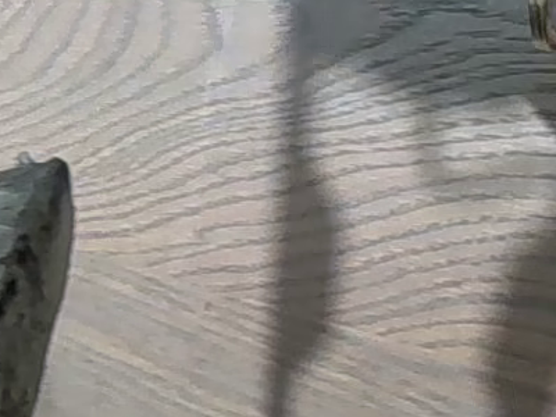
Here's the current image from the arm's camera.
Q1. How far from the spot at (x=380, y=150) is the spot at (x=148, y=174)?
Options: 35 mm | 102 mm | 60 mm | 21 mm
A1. 102 mm

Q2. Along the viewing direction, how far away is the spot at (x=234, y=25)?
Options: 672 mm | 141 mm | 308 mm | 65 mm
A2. 308 mm

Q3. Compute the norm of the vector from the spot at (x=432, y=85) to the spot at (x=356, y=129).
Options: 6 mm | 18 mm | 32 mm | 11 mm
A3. 32 mm

